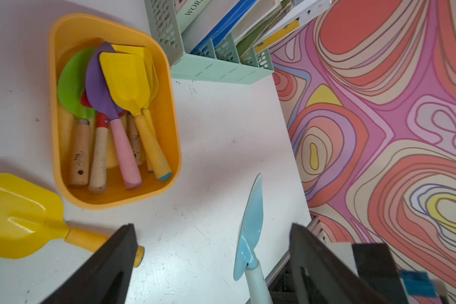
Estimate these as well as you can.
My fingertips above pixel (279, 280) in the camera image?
yes
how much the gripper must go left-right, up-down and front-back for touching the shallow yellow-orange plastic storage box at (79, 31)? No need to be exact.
7 in to the left, 3 in up, 10 in forward
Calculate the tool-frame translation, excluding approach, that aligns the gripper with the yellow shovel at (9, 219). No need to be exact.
9 in to the left, 4 in down
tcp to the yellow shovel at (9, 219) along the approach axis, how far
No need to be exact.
4 in
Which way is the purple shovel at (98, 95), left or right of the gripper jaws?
left
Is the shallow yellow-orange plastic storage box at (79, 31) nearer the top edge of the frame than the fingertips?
yes
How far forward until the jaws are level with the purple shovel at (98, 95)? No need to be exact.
8 in
